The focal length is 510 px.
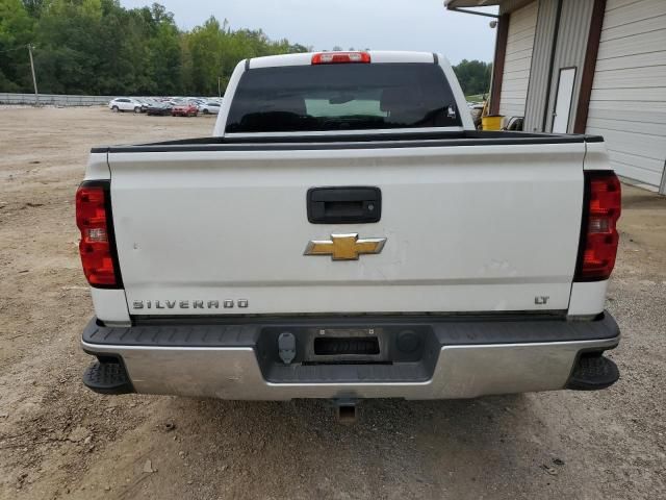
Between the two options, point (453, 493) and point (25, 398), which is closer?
point (453, 493)

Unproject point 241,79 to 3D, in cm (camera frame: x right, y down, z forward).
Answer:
(-71, -133, 396)

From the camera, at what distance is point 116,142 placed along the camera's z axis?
72.8 feet

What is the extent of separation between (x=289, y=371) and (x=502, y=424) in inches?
58.4

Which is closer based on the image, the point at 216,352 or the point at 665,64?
the point at 216,352

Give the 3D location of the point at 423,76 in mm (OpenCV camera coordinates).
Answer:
(696, -1339, 3912)

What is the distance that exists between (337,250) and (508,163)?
788 millimetres

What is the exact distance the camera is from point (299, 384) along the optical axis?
2197 mm

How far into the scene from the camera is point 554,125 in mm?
13977

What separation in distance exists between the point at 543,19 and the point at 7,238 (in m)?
14.5

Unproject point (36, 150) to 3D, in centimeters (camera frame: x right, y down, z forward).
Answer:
(-1064, -357, 1819)

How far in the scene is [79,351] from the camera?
12.6 feet

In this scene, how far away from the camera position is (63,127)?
30.9 meters

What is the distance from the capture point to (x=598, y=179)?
208 centimetres

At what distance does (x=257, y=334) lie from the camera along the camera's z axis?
7.17 ft

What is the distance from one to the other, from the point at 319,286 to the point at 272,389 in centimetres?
49

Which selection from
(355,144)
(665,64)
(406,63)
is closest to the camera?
(355,144)

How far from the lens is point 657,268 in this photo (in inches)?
225

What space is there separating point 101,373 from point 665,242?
6.97 metres

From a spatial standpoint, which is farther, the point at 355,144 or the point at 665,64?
the point at 665,64

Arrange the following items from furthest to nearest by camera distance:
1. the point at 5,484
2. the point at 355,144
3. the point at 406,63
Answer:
the point at 406,63 → the point at 5,484 → the point at 355,144

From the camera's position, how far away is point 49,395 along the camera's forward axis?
3260 mm

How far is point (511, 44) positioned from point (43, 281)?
685 inches
